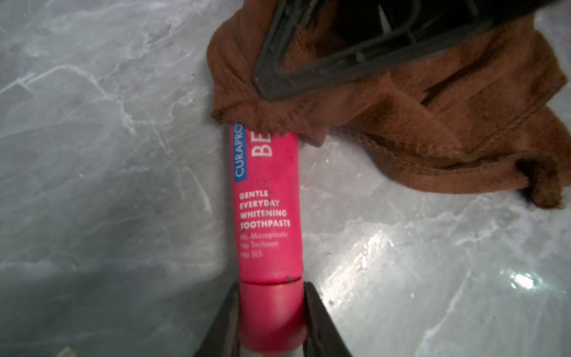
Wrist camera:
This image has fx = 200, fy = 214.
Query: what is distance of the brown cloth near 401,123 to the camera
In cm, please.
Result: Depth: 9 cm.
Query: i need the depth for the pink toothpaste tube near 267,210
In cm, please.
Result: Somewhere near 8 cm.
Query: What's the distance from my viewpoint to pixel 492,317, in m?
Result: I'd say 0.10 m.
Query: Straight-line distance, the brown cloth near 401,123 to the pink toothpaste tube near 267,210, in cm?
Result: My estimate is 7 cm.
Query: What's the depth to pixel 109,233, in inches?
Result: The depth is 4 in.
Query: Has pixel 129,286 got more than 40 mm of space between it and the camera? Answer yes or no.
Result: yes
